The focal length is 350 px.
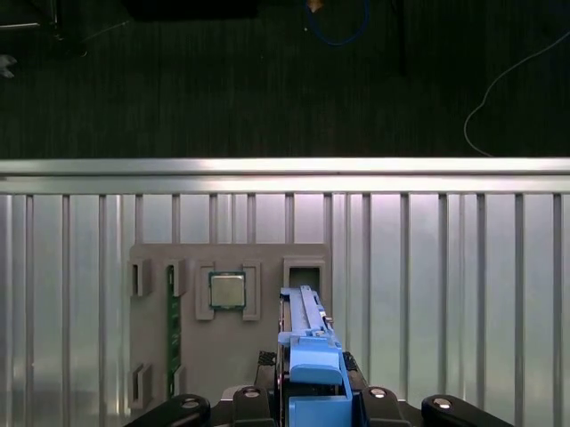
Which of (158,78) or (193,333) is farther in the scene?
(158,78)

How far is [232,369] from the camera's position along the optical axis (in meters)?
0.358

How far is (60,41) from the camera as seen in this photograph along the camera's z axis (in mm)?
1099

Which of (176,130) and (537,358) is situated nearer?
(537,358)

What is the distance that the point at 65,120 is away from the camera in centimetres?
118.9

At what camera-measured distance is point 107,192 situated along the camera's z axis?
368 millimetres

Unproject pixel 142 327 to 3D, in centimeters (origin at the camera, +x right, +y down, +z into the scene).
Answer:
(-14.6, 11.4, 36.1)

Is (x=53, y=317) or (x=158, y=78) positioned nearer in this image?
(x=53, y=317)

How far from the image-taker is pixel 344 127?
3.866 ft

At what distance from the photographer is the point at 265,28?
1181mm

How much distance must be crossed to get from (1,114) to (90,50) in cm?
37.8

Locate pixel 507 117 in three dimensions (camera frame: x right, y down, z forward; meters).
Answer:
(0.753, -0.338, 1.182)

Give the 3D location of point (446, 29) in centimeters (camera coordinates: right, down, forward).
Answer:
(54.9, -63.9, 118.5)

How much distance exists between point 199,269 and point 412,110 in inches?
41.69

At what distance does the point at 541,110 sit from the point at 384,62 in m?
0.561

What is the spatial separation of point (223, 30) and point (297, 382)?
4.203 feet

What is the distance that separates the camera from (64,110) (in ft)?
3.900

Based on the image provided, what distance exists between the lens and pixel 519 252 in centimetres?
36.4

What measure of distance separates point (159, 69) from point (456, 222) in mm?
1135

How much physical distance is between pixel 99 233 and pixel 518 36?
1.435 m

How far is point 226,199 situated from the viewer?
1.205 ft
